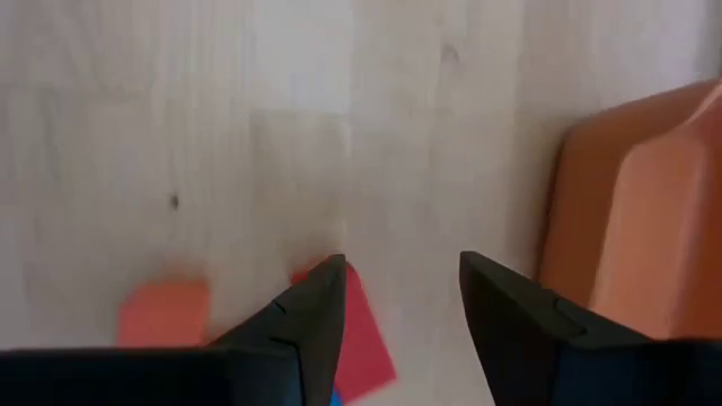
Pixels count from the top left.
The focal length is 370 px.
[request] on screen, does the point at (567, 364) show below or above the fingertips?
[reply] below
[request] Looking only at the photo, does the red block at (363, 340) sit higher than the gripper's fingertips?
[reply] no
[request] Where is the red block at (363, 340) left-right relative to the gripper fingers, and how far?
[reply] left 1.0 cm
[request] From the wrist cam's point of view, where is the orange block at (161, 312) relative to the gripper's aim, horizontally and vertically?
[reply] left 8.9 cm, down 3.4 cm
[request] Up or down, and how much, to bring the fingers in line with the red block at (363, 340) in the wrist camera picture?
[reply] down 6.2 cm
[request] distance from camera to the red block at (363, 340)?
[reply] 16.9 cm
